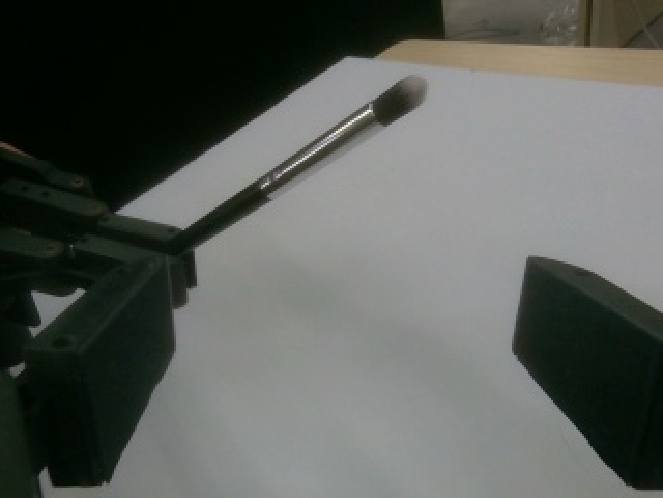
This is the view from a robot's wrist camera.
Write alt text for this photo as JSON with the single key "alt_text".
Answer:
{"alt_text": "A brush with a dark handle and silver ferrule above a white surface, with black robot gripper parts on both sides."}
Give the depth of point (226, 30) relative to the camera. (in metres) Answer in JSON.
Answer:
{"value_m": 0.949}
Tell me how far into the scene point (210, 397) sits, measured from the camera. (in metres) Answer in JSON.
Answer:
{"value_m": 0.263}
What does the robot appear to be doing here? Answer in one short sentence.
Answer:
Robot grippers seem to be handling a makeup brush over a white surface.
How far off is the table located at (504, 187) from whoever took this picture in metres? Answer in JSON.
Answer:
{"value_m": 0.320}
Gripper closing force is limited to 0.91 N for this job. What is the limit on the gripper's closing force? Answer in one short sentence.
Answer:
The gripper's closing force is limited to 0.91 N.
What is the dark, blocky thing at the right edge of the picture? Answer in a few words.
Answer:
A gripper finger
